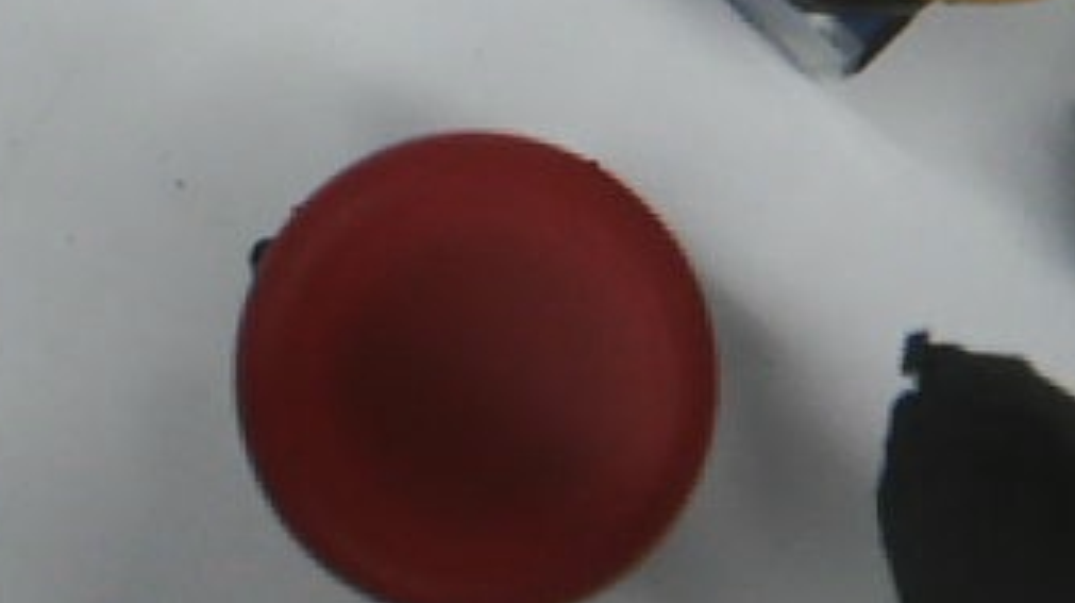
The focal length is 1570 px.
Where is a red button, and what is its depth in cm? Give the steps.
Location: (480, 349)
Endpoints: (304, 205), (647, 548)
Span in pixels = sqrt((647 - 304)^2 + (548 - 205)^2) = 485 px
Physical span: about 3.8 cm
Distance from the camera = focal length * physical span / span in pixels = 1570 * 3.8 / 485 = 12.3 cm
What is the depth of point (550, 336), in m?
0.12
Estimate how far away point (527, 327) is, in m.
0.12
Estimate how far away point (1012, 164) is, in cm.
19.9
